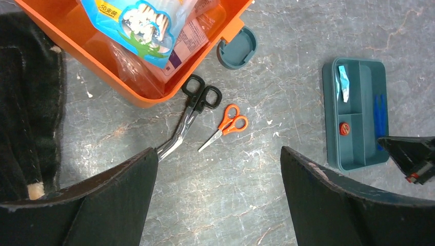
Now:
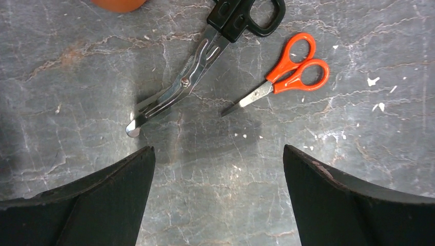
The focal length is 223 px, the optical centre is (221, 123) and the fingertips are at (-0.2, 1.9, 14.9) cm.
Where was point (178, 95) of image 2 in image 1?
[176, 143]
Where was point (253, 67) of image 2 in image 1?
[211, 124]
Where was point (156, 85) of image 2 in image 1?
[163, 140]
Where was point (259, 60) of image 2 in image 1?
[213, 120]
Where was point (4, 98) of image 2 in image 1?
[82, 158]
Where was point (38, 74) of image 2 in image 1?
[101, 142]
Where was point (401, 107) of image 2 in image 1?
[286, 132]
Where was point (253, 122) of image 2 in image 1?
[215, 151]
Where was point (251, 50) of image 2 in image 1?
[209, 116]
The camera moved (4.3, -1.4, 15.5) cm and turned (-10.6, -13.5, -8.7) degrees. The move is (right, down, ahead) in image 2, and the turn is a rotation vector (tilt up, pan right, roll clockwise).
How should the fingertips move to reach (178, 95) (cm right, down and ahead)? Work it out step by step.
Match in image 1: (176, 143)
Lens distortion: small
Corrected for the turn = (176, 143) rotated by (10.6, 13.5, 8.7) degrees = (230, 99)
Shift in x = 230 - 178 = 52 px
Pixels from centre = 230 - 221 = 9 px
Depth = (focal length * move right - pixels from centre * move ahead) / shift = (223 * 4.3 - 9 * 15.5) / 52 = (958.9 - 139.5) / 52 = 819.4 / 52 = 15.8 cm
Right of the camera = (x - centre x) * depth / focal length = (178 - 221) * 15.8 / 223 = -3.0 cm
Down from the camera = (y - centre y) * depth / focal length = (95 - 123) * 15.8 / 223 = -2.0 cm
Offset = (right, down, depth) - fingertips = (-3.0, -2.0, 15.8) - (-0.2, 1.9, 14.9) = (-2.8, -3.9, 0.9) cm
If I closed now, would that point be between the fingertips? no
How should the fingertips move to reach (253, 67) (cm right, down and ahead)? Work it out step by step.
Match in image 1: (211, 124)
Lens distortion: small
Corrected for the turn = (211, 124) rotated by (10.6, 13.5, 8.7) degrees = (267, 84)
Shift in y = 84 - 67 = 17 px
Pixels from centre = 84 - 123 = -39 px
Depth = (focal length * move down - pixels from centre * move ahead) / shift = (223 * (-1.4) - (-39) * 15.5) / 17 = (-312.2 - (-604.5)) / 17 = 292.3 / 17 = 17.2 cm
Right of the camera = (x - centre x) * depth / focal length = (253 - 221) * 17.2 / 223 = 2.5 cm
Down from the camera = (y - centre y) * depth / focal length = (67 - 123) * 17.2 / 223 = -4.3 cm
Offset = (right, down, depth) - fingertips = (2.5, -4.3, 17.2) - (-0.2, 1.9, 14.9) = (2.7, -6.2, 2.3) cm
If I closed now, would that point be between the fingertips? no
